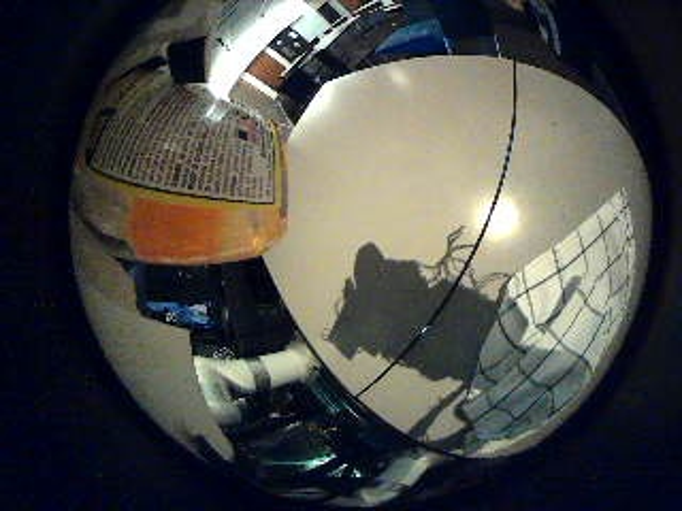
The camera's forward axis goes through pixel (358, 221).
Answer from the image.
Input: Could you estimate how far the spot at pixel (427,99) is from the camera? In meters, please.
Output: Approx. 0.299m
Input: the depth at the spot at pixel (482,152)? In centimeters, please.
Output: Approx. 20.6cm
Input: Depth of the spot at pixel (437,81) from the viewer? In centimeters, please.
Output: Approx. 29.5cm
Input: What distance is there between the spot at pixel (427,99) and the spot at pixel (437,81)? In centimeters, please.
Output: Approx. 7.3cm
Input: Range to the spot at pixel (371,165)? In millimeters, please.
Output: Approx. 335mm
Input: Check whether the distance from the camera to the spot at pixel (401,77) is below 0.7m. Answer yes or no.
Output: Yes
